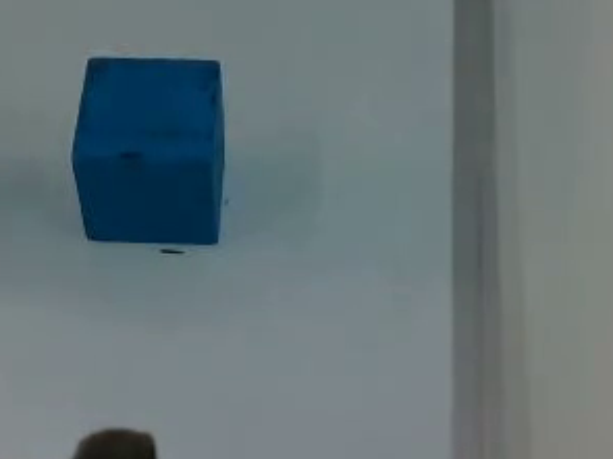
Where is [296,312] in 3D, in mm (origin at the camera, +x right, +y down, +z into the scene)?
(-4, 29, 443)

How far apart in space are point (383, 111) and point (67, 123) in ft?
0.412

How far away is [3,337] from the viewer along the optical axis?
437mm

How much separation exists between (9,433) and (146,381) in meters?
0.048

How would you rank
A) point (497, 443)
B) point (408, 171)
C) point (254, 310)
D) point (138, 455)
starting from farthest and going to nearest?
point (408, 171)
point (254, 310)
point (497, 443)
point (138, 455)

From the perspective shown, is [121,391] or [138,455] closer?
[138,455]

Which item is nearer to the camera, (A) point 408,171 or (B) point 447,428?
(B) point 447,428

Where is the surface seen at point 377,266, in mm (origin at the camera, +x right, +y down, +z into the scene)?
(25, 13, 455)

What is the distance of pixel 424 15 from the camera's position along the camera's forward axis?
53.4cm

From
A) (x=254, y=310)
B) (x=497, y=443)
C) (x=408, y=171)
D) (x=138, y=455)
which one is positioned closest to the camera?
(x=138, y=455)

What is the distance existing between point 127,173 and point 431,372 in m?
0.122

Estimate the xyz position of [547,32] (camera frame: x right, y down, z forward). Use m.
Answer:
(0.100, -0.083, 0.535)

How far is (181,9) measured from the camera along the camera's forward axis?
538mm

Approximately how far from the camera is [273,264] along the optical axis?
1.494ft

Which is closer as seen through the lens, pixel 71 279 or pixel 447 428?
pixel 447 428

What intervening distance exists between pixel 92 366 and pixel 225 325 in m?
0.048

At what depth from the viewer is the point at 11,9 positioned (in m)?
0.540

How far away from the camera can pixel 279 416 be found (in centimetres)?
41.8

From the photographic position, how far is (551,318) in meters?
0.447

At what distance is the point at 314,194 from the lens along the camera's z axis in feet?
1.559

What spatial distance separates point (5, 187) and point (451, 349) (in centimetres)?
17.9

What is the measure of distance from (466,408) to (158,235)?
0.407 feet

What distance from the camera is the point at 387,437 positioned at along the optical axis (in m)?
0.414
